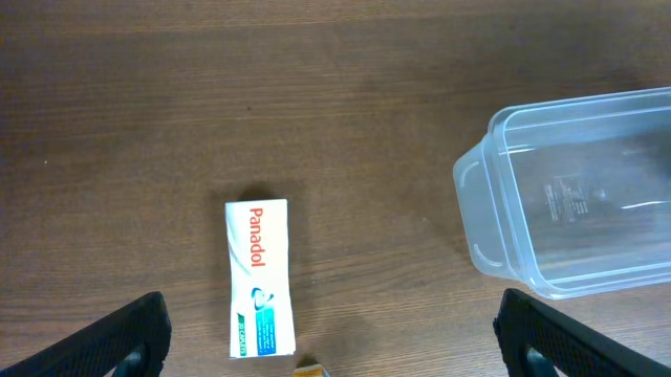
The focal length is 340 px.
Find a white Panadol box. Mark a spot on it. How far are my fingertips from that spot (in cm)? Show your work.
Where the fingertips would meet: at (332, 309), depth ≈ 9.5 cm
White Panadol box: at (259, 278), depth ≈ 26.6 cm
Ahead = object depth - fingertip depth = 26.6 - 9.5 = 17.1 cm
Right of the fingertips ≈ -5.9 cm
Down from the fingertips ≈ 3.6 cm
Total distance = √(ahead² + right² + down²) = √(17.1² + (-5.9)² + 3.6²) = 18.4 cm
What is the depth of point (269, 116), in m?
0.329
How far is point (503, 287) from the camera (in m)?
0.313
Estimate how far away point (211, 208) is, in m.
0.307
